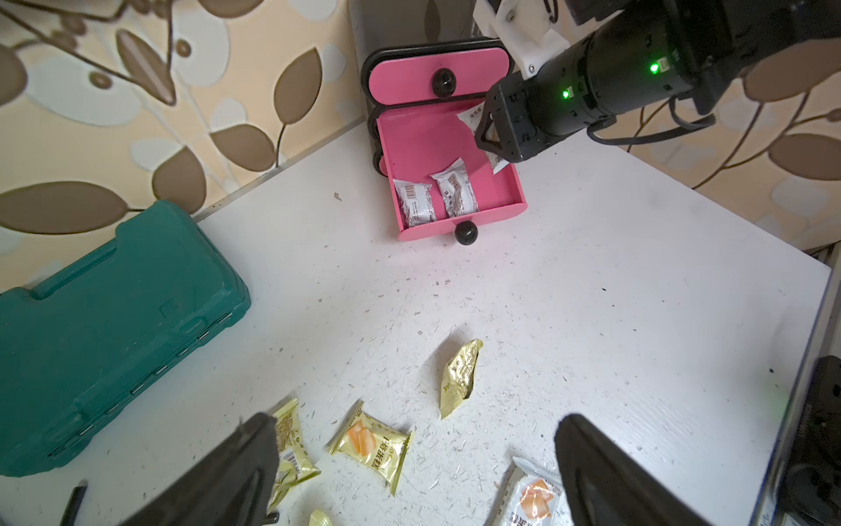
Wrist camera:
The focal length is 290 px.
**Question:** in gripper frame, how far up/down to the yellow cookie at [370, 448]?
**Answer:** down by 201 mm

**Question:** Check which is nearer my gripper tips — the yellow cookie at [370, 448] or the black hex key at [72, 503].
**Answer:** yellow cookie

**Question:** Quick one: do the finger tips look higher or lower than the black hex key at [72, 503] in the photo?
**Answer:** higher

